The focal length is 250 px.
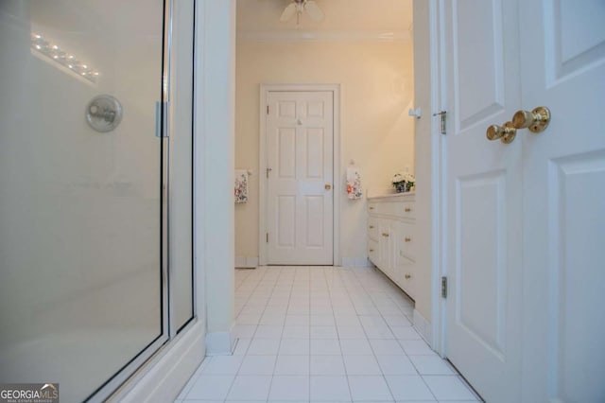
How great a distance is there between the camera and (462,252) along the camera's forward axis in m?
1.01

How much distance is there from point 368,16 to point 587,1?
2731mm

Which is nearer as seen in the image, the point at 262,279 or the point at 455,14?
the point at 455,14

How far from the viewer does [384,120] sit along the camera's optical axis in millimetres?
3031

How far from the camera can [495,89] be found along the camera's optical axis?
2.71 feet

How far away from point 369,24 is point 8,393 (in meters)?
3.71

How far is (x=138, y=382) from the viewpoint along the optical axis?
2.45ft

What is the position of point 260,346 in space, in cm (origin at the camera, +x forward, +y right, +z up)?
(126, -21, -74)

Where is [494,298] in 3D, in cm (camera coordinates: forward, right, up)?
(82, 64, -32)

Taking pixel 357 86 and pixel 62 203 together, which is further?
pixel 357 86

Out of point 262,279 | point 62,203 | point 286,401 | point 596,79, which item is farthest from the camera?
point 262,279

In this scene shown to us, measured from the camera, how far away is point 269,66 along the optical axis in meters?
3.05

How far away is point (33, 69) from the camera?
1019 mm

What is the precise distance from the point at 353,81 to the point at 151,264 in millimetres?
2897

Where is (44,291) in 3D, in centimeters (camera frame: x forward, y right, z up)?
(103, -107, -37)

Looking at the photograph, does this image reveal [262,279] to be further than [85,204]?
Yes

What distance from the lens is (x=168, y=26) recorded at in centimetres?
111

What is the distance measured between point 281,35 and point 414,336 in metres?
3.31

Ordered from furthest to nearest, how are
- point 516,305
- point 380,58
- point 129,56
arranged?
point 380,58 → point 129,56 → point 516,305

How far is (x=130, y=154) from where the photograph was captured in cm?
119

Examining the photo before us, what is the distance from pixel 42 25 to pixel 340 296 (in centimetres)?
227

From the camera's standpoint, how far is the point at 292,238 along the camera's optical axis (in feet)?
9.91

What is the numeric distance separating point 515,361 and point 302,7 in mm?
2954
